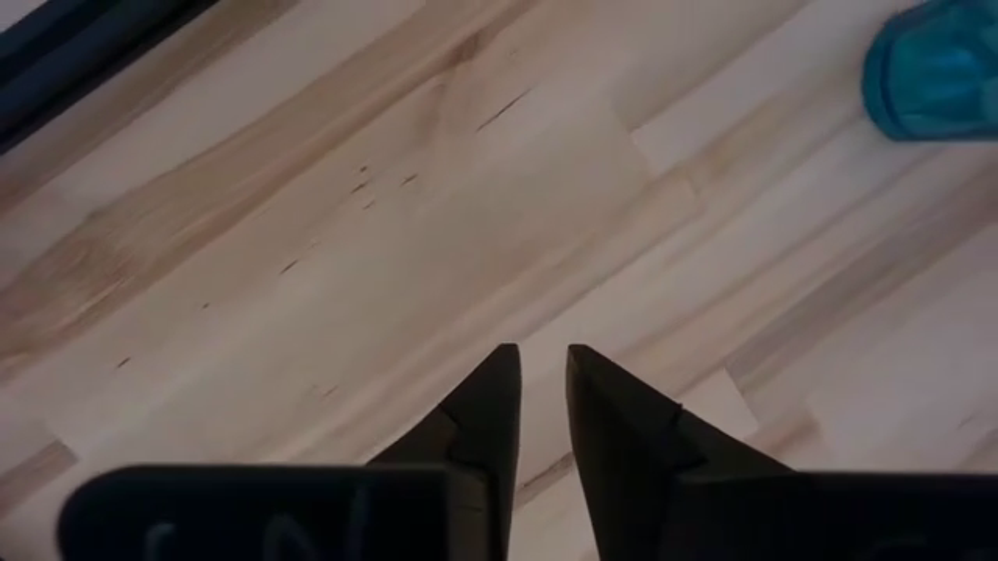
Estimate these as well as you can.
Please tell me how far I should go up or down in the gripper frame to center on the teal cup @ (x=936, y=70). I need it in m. 0.068 metres up
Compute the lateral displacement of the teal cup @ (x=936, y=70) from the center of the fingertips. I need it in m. 0.169 metres right
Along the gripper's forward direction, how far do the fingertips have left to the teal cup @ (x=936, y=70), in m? around 0.129 metres
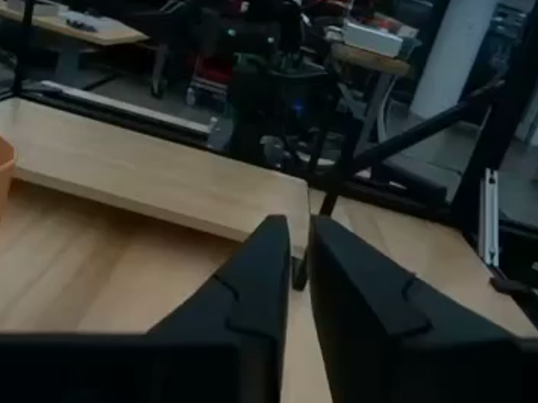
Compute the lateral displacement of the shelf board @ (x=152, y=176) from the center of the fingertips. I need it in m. 0.127 metres left
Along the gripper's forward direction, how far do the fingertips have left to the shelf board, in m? around 0.393 metres
